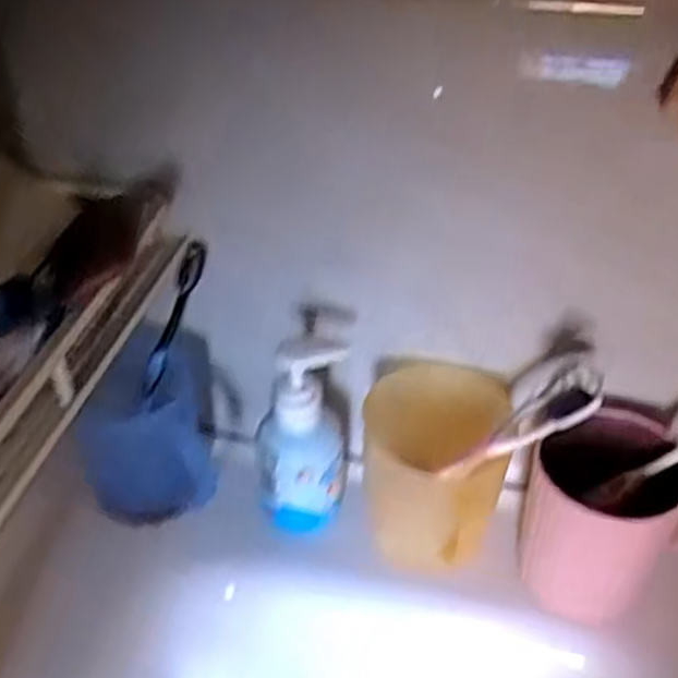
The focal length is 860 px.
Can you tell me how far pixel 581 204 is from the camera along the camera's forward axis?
18.31 inches

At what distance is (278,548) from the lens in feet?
1.798

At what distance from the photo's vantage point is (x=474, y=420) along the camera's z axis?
1.733 feet

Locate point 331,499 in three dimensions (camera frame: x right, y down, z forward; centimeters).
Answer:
(-0.5, 10.2, 53.7)

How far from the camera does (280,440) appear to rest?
0.511m

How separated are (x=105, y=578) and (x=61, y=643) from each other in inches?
1.85

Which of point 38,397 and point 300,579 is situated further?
point 300,579

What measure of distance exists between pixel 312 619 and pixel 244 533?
6.9 cm

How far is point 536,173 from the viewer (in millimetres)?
470

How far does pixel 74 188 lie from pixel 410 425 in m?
0.253

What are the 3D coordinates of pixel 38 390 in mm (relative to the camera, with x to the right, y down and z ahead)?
(-138, 24, 387)

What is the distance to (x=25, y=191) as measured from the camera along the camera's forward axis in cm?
49.7

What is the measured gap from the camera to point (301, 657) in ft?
1.756

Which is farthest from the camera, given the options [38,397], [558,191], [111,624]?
[111,624]

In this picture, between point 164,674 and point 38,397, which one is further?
point 164,674

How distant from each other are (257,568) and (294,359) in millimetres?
149

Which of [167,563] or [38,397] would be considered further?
[167,563]

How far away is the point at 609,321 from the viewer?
0.502 m

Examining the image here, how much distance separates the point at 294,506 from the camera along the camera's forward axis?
1.761ft

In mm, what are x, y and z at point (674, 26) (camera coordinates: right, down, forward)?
(165, -154, 434)

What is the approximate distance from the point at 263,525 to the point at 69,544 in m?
0.123

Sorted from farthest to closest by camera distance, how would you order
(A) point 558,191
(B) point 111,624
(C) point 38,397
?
(B) point 111,624
(A) point 558,191
(C) point 38,397

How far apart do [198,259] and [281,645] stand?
0.814 ft
